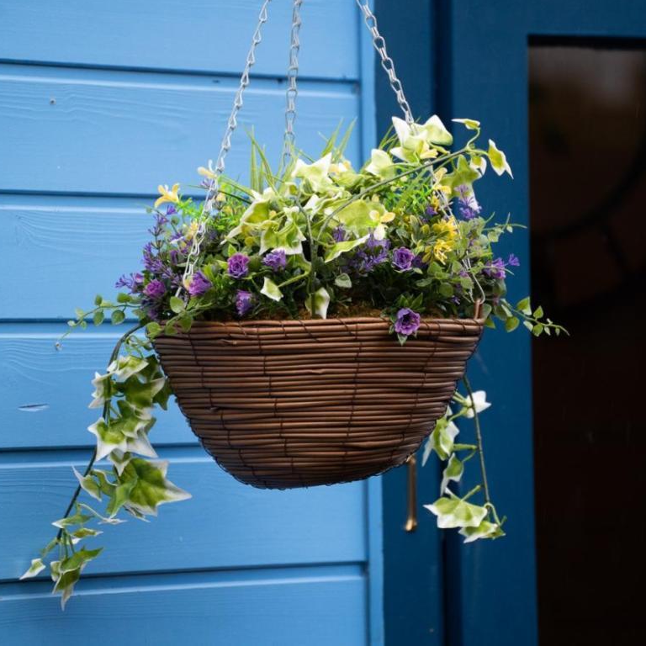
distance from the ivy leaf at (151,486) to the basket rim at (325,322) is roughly 0.3 m
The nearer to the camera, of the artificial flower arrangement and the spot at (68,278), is the artificial flower arrangement.
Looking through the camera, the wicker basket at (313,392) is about 1.4 m away.
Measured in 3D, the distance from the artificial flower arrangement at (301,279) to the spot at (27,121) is 0.6 m.
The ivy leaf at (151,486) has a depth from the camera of 1.5 m.
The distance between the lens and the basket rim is 1.4 m.
